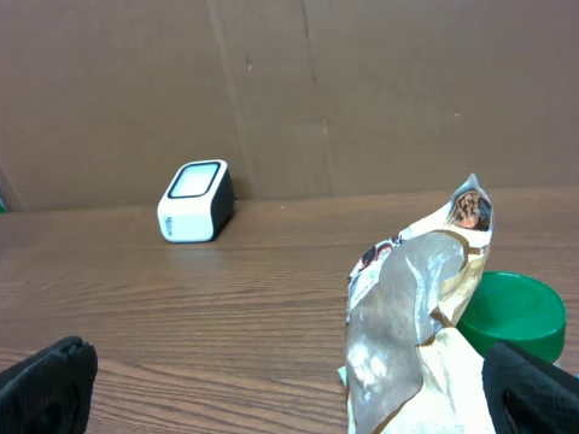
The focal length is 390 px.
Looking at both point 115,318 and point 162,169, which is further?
point 162,169

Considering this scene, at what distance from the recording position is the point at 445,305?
0.652ft

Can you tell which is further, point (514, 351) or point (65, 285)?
point (65, 285)

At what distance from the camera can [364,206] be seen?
1.923ft

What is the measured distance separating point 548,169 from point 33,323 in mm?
691

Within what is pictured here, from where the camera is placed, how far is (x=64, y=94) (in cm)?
73.7

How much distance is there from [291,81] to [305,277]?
1.001 ft

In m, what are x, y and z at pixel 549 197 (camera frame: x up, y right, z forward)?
(0.026, 0.344, 0.507)

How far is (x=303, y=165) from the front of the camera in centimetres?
64.2

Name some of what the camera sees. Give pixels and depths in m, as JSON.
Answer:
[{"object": "green lid", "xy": [512, 314], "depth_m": 0.232}, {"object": "crinkled tan snack bag", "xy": [421, 301], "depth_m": 0.200}]

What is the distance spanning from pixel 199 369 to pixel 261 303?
0.319ft

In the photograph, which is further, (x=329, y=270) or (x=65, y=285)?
(x=65, y=285)

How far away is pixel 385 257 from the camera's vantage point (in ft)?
0.857

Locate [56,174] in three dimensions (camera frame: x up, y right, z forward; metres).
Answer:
(0.092, -0.500, 0.843)

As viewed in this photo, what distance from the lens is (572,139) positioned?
0.502 m

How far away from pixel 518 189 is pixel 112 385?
549 mm

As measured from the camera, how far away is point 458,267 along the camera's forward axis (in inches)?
8.06

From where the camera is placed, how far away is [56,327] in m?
0.454
